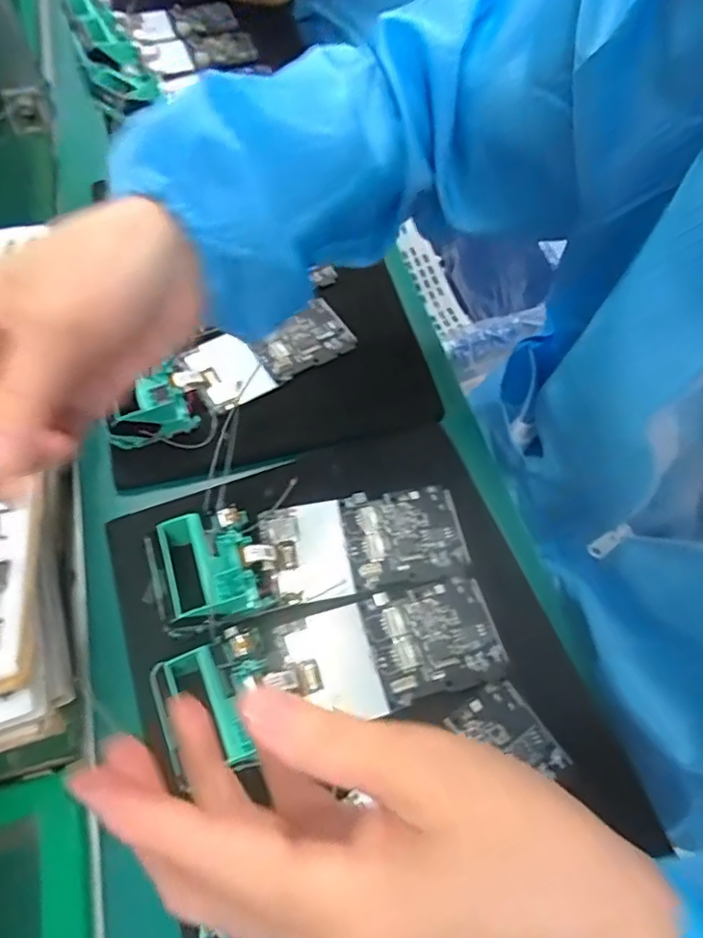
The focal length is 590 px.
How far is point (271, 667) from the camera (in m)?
0.330
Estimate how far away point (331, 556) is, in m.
0.362
